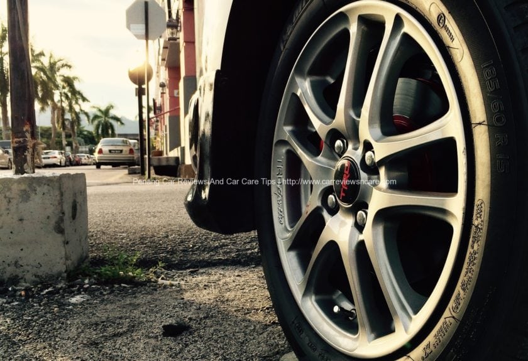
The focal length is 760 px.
distance from camera to the wheel spoke near (350, 85)? A rough figure will do. Tell me briefly. Answer: Around 887 mm.
Report the depth value at the trd center cap near (346, 181). A rough figure will do. Tell me briefly. Answer: Maybe 884 mm.
How far off is the spot at pixel (69, 272) from whoever took this picture? A rough figure will do. Tell me briefly. Answer: Maybe 975 mm.
Under 2100 mm from the camera, the spot at pixel (239, 99)? Answer: Yep
Distance from the wheel spoke near (350, 85) to the trd center cap near (346, 181)? A rough figure will do. Tell me briefly. Answer: 112 mm or so.
Less than 410 mm between the lens and the spot at pixel (494, 73)? Answer: Nope
Please report the distance between the lens and the spot at pixel (414, 234). A rough figure will do. Tell me briefly. Answer: Looks like 886 mm.
